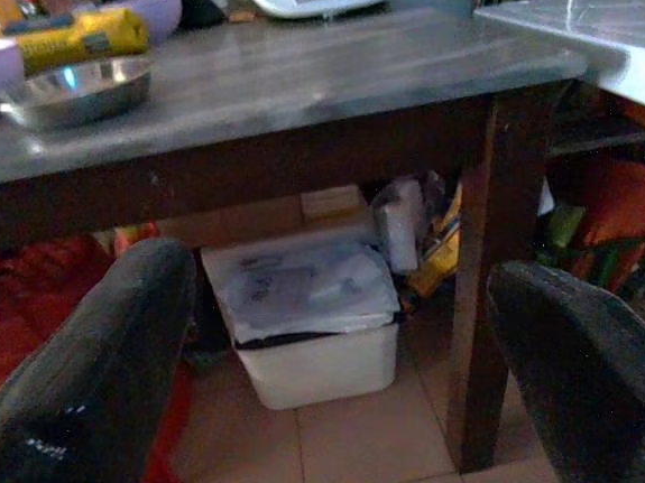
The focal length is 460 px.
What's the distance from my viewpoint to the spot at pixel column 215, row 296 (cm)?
106.9 cm.
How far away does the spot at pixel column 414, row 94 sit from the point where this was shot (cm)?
37.2 cm.
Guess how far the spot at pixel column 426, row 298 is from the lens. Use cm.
106.6 cm.
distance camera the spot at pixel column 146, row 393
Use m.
0.074 m.
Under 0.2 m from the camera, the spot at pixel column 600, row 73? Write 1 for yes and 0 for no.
0
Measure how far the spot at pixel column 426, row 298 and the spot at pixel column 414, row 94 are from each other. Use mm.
758 mm.
